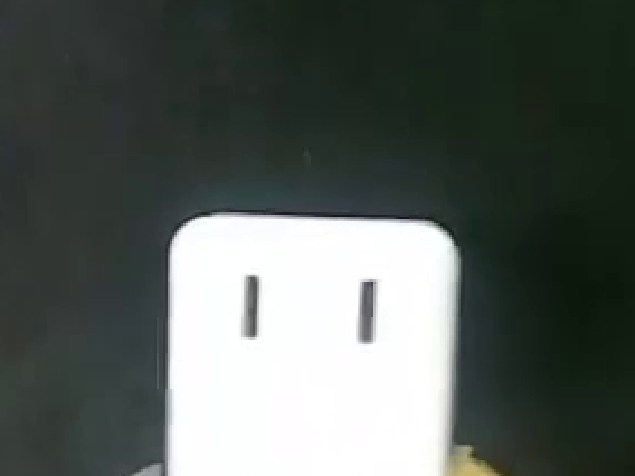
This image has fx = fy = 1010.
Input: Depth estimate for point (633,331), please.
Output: 14.1 cm
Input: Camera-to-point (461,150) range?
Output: 13.9 cm
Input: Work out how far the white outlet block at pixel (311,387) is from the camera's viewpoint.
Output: 11.3 cm
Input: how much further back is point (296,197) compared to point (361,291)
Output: 2.9 cm
